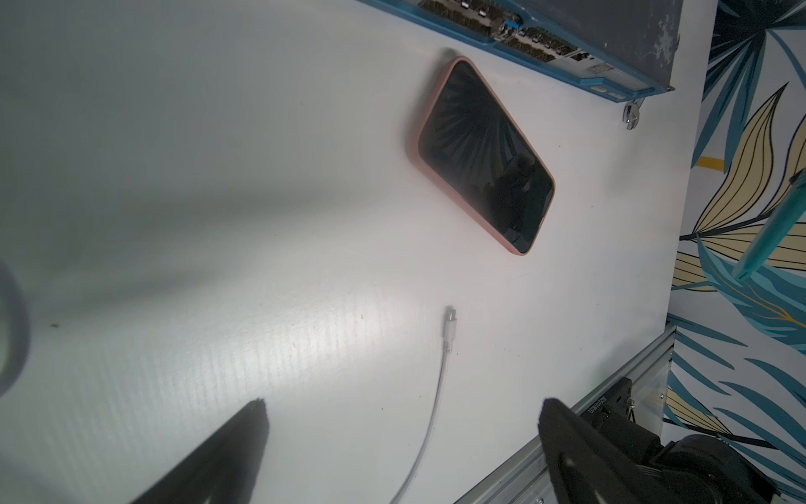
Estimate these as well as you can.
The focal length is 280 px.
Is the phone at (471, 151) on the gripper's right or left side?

Right

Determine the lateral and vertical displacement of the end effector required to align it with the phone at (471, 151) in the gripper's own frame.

Right by 1.9 inches, then up by 2.2 inches

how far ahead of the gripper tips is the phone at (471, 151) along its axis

5.6 inches

